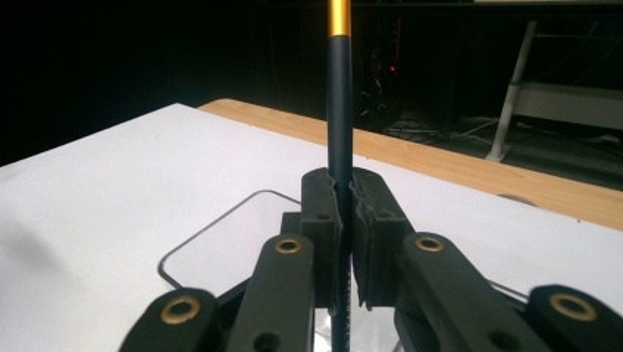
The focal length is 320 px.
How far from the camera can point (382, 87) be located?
187.2 cm

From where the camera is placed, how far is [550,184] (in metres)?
0.337

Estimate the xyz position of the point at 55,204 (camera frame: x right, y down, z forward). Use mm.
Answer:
(-273, 31, 338)

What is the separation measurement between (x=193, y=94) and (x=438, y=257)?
4.011 ft

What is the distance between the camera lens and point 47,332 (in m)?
0.212

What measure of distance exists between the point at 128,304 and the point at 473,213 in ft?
0.936

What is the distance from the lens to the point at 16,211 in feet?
1.085

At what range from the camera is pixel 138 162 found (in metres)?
0.406

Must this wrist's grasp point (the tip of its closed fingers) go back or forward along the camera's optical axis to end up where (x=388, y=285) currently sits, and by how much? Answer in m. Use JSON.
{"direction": "back", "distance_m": 0.034}

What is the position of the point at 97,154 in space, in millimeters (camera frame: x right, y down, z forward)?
(-290, -29, 432)

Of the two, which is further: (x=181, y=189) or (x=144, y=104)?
(x=144, y=104)

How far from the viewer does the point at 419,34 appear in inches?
66.19

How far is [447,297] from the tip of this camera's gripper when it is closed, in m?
0.062

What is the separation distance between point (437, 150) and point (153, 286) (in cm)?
35.1

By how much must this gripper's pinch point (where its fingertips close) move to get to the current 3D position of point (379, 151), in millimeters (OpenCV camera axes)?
(81, -38, 306)

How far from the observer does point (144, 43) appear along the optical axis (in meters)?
0.958

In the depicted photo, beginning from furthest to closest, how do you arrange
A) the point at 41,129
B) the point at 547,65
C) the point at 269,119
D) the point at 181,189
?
the point at 547,65, the point at 41,129, the point at 269,119, the point at 181,189

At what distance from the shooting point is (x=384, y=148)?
1.396ft

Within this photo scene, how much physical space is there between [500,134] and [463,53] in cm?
42.6

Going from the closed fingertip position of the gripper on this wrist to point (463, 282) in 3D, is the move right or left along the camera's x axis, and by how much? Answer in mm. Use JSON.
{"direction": "right", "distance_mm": 19}

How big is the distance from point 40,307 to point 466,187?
1.206ft

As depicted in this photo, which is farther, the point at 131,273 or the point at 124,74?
the point at 124,74

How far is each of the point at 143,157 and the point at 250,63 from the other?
106.4 cm

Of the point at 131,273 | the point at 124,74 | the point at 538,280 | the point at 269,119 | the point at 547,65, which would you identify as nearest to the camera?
the point at 538,280

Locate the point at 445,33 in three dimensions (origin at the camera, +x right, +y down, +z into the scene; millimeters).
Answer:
(641, -681, 1510)

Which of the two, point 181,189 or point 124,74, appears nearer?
point 181,189

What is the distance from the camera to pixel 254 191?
337 mm
